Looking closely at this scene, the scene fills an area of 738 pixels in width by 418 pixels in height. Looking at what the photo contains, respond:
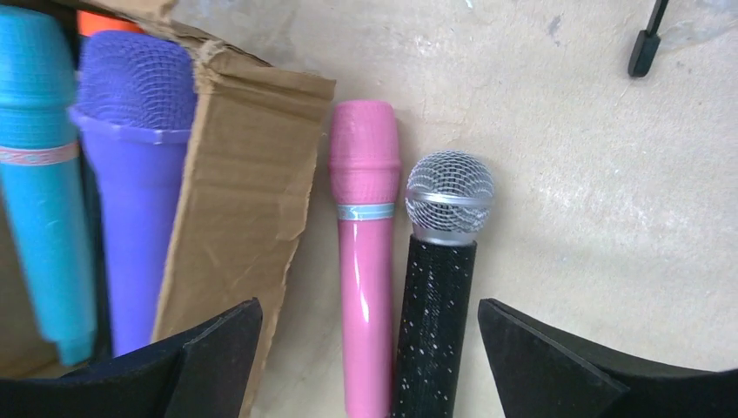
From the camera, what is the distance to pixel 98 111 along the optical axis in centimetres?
13.4

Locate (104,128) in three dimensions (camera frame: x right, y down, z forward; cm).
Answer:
(-9.8, -3.1, 13.5)

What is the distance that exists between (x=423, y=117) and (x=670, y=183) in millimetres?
144

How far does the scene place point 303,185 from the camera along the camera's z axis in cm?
19.1

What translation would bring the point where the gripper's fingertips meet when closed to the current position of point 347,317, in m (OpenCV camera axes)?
(-0.015, 0.028, 0.087)

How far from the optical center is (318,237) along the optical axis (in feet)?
0.895

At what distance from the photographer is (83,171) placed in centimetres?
21.3

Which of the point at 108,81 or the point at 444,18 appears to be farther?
the point at 444,18

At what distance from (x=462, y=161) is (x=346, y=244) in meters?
0.083

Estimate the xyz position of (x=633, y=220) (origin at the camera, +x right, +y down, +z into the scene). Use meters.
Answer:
(0.146, 0.004, 0.212)

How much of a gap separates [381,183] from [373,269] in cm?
5.2

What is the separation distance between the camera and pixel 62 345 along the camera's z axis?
0.253 meters

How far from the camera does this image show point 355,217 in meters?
0.222

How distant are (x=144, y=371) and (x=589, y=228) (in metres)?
0.226

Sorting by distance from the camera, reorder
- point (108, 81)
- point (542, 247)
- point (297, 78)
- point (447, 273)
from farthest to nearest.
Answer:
point (542, 247), point (447, 273), point (297, 78), point (108, 81)

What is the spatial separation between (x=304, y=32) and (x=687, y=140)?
0.244 meters

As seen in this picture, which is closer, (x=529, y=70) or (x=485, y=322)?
(x=485, y=322)

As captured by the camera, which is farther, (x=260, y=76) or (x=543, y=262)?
(x=543, y=262)

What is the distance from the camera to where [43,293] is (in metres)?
0.233

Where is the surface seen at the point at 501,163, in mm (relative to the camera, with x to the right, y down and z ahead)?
(77, -31, 231)

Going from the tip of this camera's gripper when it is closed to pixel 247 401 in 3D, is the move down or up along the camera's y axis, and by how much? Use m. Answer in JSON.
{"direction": "down", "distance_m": 0.066}

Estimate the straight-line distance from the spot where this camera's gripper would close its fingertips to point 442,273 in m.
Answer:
0.067

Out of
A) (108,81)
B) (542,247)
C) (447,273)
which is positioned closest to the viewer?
(108,81)

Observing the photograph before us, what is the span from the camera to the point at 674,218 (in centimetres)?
20.6

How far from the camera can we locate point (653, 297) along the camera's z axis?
21.2cm

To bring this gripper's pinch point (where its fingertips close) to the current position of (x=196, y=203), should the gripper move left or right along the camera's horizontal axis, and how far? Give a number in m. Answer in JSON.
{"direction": "left", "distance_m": 0.069}

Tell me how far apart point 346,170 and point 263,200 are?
0.059m
